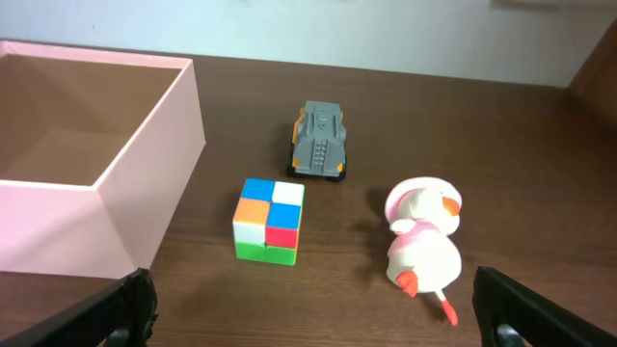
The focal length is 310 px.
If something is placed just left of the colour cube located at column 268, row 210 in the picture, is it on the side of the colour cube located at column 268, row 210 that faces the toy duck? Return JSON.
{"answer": "no"}
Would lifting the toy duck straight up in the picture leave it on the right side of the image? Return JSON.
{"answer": "yes"}
